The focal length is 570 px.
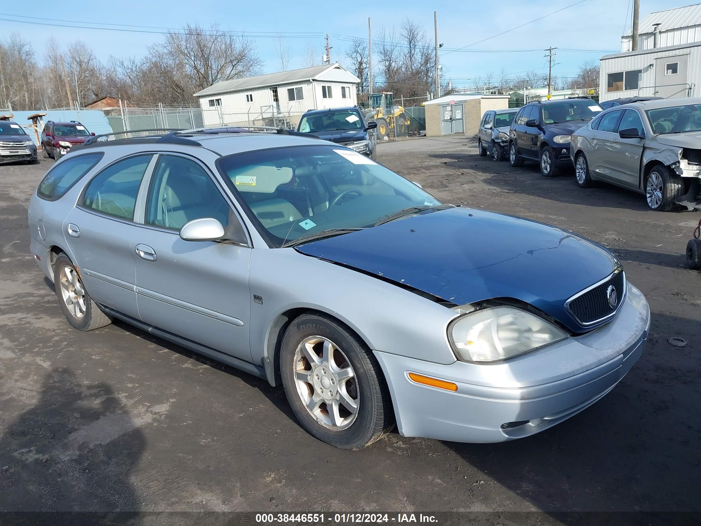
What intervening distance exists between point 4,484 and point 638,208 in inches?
367

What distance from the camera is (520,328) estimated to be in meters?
2.69

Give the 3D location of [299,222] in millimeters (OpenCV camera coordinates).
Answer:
(-321, -256, 3609)

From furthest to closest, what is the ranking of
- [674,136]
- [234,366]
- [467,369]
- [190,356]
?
[674,136] > [190,356] > [234,366] > [467,369]

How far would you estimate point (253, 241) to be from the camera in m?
3.40

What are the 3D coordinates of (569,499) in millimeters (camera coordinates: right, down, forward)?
(1008, 1086, 2639)

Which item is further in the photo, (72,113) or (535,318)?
(72,113)

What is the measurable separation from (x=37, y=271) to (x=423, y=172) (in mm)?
11285

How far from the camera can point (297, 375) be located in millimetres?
3264

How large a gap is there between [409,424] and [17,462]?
2.19 meters

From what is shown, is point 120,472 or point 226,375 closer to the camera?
point 120,472

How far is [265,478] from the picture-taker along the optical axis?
294 cm

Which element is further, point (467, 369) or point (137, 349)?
point (137, 349)

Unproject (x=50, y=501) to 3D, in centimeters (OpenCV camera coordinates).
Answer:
(-149, 118, 284)

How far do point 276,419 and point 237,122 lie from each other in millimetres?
47214

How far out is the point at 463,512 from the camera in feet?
8.57

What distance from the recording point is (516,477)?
2834mm

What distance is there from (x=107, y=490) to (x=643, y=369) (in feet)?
10.9

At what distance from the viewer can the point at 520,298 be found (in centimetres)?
271

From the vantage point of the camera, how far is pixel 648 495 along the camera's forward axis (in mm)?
2617

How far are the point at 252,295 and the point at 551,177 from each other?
466 inches

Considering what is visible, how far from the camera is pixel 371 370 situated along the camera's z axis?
2828 millimetres

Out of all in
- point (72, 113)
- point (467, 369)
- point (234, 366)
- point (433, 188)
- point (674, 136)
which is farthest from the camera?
point (72, 113)
